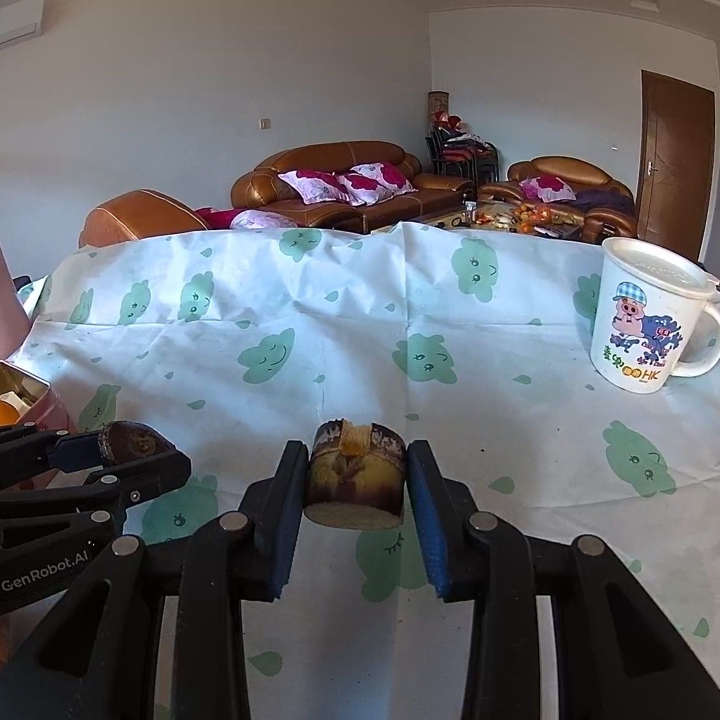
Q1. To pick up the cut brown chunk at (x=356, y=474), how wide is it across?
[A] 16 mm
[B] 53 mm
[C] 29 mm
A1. C

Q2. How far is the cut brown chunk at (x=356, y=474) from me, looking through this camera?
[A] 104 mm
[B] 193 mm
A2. A

